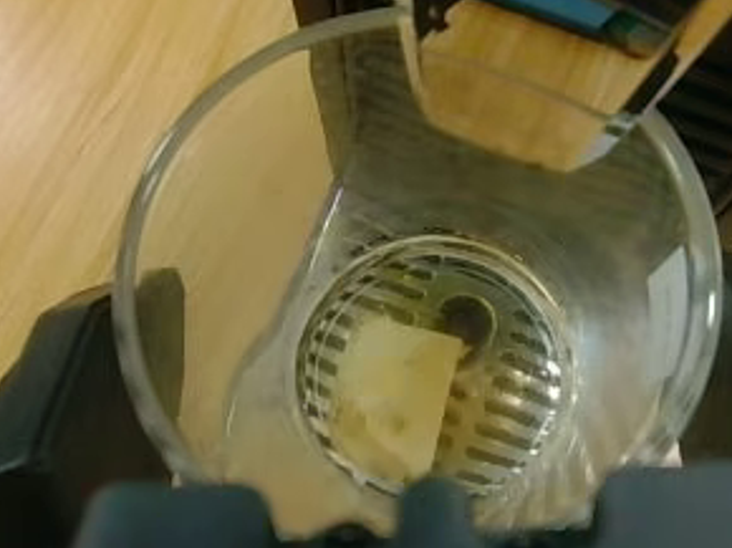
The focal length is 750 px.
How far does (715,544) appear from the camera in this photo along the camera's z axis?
0.049m

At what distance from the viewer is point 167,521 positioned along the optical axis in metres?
0.055

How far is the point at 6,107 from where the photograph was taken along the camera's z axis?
22.9 centimetres

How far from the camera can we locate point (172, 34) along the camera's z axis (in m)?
0.234

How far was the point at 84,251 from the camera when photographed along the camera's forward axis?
0.701ft

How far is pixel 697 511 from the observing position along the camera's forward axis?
0.051m

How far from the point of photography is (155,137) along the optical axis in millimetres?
224

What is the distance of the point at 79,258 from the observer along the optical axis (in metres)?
0.213
